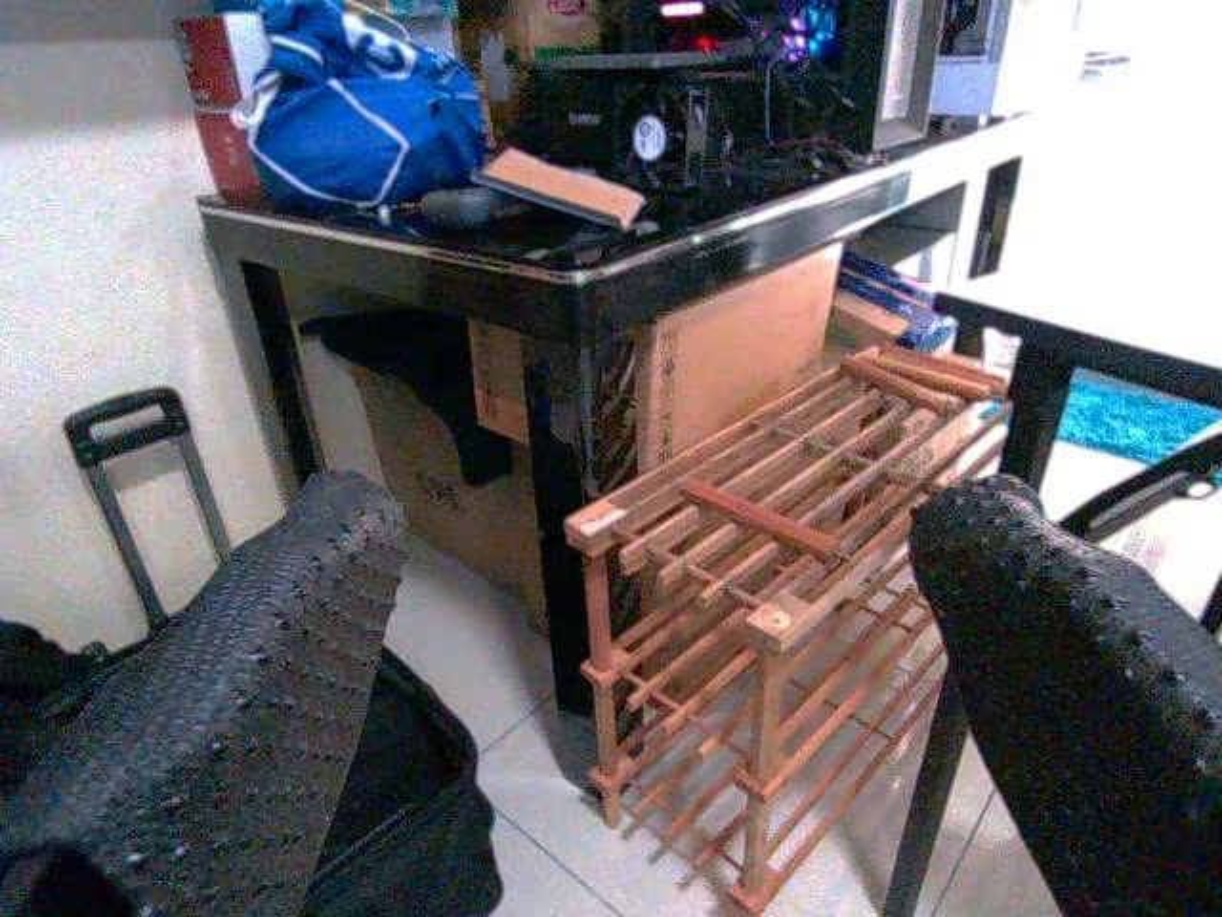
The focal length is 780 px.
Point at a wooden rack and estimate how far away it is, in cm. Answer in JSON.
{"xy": [778, 663], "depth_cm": 62.3}
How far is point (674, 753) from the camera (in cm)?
99.8
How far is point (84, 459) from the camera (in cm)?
101.5
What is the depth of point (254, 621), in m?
0.066
